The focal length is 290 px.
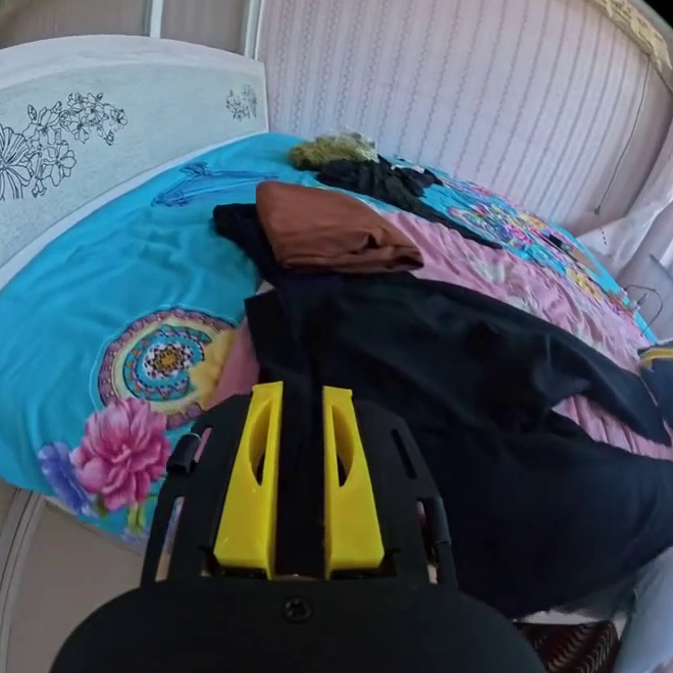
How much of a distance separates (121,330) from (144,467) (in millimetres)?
228

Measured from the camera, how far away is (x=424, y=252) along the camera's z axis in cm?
70.9

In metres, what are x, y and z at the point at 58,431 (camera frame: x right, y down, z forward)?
(-0.357, 0.107, 0.245)

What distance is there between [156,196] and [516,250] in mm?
1295

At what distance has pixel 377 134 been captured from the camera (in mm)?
1795

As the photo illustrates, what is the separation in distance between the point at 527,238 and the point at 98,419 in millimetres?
1682

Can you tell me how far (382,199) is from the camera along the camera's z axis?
988 mm

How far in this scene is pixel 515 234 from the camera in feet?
3.95

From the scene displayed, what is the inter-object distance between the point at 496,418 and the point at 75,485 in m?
0.56

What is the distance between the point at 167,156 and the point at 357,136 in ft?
3.05

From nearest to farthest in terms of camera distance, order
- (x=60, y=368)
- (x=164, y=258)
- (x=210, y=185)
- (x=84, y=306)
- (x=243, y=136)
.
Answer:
(x=60, y=368) < (x=84, y=306) < (x=164, y=258) < (x=210, y=185) < (x=243, y=136)

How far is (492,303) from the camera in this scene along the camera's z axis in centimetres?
57.0

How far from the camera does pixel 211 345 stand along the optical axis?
0.38 metres

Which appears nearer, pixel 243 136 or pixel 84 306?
pixel 84 306

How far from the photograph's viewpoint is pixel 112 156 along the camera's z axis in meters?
0.57

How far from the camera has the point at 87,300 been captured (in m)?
0.39

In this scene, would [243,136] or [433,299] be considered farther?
[243,136]

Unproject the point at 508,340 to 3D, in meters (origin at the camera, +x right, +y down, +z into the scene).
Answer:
(0.292, -0.003, 0.447)

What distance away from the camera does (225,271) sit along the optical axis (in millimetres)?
513

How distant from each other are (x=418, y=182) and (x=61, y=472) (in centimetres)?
156.1

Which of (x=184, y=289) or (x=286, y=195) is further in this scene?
(x=286, y=195)

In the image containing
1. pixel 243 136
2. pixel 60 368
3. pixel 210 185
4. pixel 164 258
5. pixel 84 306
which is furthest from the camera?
pixel 243 136

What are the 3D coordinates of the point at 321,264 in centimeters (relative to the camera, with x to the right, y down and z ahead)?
(-2.3, -12.0, 47.6)
